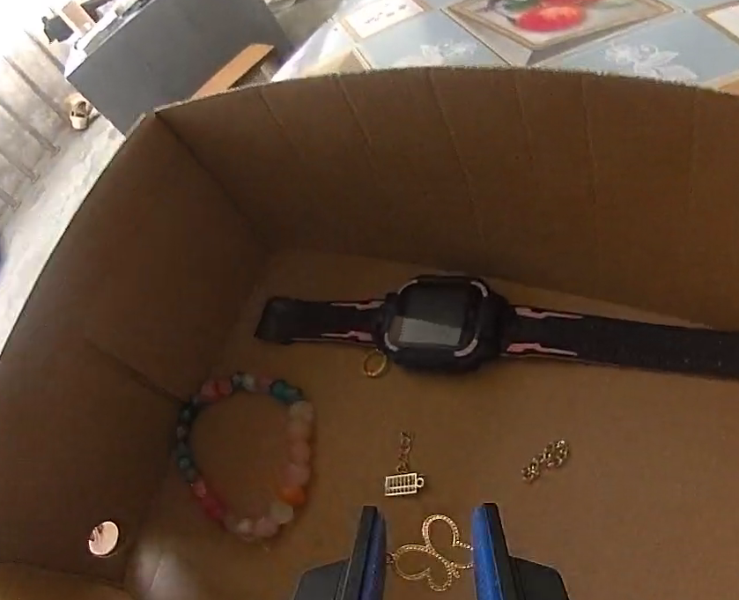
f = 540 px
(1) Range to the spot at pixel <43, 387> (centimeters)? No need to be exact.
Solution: 20 centimeters
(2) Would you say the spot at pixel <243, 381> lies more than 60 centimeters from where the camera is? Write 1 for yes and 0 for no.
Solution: 0
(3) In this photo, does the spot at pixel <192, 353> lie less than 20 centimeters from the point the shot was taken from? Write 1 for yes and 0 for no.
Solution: 0
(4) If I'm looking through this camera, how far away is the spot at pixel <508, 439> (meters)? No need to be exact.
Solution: 0.20 meters
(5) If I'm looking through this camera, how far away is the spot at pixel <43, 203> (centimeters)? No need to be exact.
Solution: 177 centimeters
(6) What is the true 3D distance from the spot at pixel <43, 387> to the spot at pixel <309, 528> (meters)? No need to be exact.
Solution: 0.13 meters
